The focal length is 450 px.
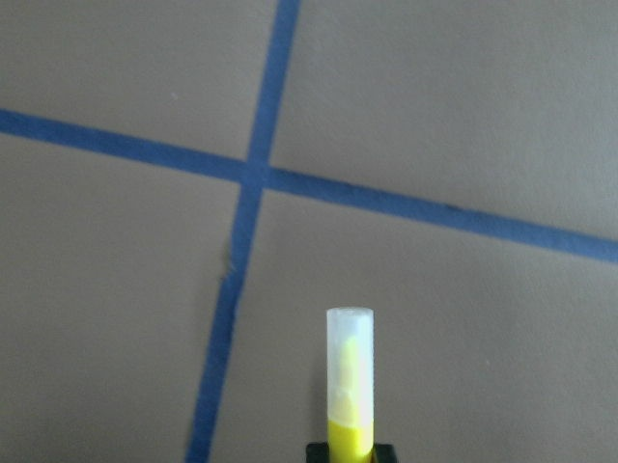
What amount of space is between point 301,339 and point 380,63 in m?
0.129

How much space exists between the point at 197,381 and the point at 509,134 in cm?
17.6

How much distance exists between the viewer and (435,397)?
19.4 cm

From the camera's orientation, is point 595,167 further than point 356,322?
Yes

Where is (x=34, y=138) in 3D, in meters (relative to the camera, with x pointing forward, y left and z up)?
(0.192, 0.119, 0.040)

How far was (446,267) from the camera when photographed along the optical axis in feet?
0.651

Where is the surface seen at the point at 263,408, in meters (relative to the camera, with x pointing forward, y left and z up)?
(0.190, 0.020, -0.076)

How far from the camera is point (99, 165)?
19.3 cm

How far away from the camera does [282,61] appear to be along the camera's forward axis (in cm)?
20.0

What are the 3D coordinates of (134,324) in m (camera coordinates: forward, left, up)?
(0.189, 0.074, -0.040)

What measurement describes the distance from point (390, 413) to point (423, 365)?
25mm

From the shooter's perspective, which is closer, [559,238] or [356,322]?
[356,322]

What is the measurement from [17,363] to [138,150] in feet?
0.335

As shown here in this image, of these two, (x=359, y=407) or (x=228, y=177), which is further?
(x=228, y=177)

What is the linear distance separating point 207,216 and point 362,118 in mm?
82

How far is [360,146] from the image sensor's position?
20.0cm

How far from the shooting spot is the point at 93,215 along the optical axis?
191 mm

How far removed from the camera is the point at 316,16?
0.665 feet

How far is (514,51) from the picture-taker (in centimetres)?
20.7

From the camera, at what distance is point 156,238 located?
0.192 metres

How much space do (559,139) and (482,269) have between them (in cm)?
7.1
